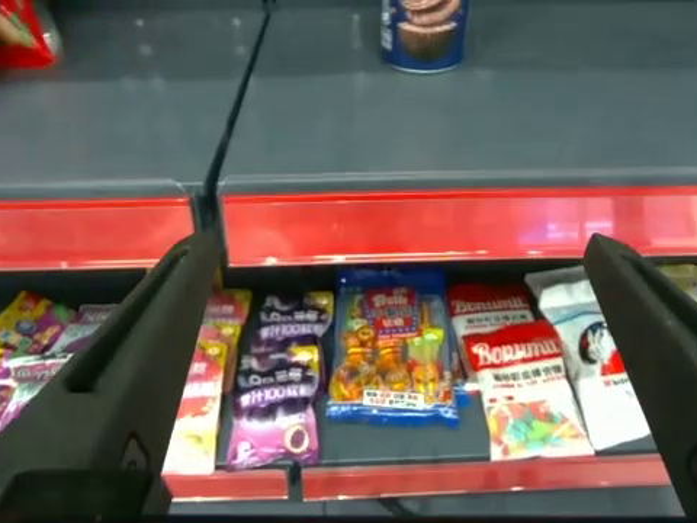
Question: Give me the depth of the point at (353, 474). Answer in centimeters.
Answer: About 54.9cm.

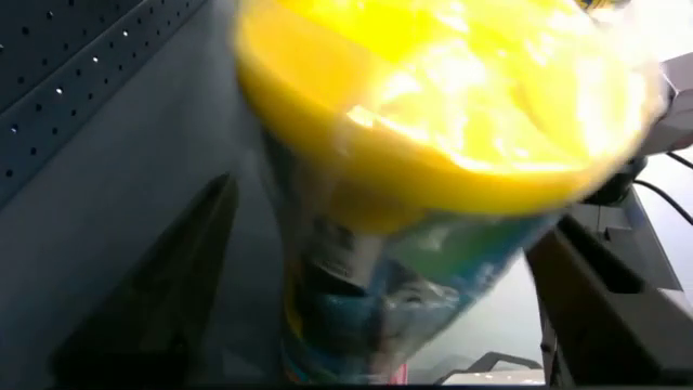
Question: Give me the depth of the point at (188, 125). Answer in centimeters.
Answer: About 33.8cm.

